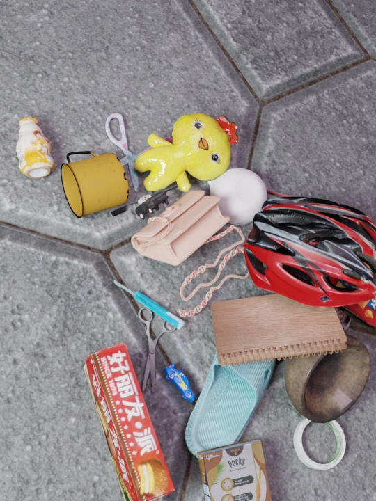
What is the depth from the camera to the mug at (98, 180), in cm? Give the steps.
Opposite edges: (61, 183), (128, 183)
True size across the line of sight ≈ 12.1 cm
Size in the image = 128 - 61 = 67 px
Focal length ≈ 640 px
Distance from the camera = focal length × true size / size in the image = 640 × 12.1 / 67 = 115.6 cm
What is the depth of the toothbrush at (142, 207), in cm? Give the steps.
Opposite edges: (112, 216), (177, 187)
True size across the line of sight ≈ 13.4 cm
Size in the image = √((177 - 112)² + (216 - 187)²) = 71 px
Distance from the camera = focal length × true size / size in the image = 640 × 13.4 / 71 = 120.8 cm
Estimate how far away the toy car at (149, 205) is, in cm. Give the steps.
Opposite edges: (137, 216), (166, 193)
True size across the line of sight ≈ 6.8 cm
Size in the image = √((166 - 137)² + (216 - 193)²) = 37 px
Distance from the camera = focal length × true size / size in the image = 640 × 6.8 / 37 = 117.6 cm
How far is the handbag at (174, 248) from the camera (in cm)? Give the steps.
Opposite edges: (149, 219), (208, 304)
True size across the line of sight ≈ 19.2 cm
Size in the image = √((208 - 149)² + (304 - 219)²) = 103 px
Distance from the camera = focal length × true size / size in the image = 640 × 19.2 / 103 = 119.3 cm
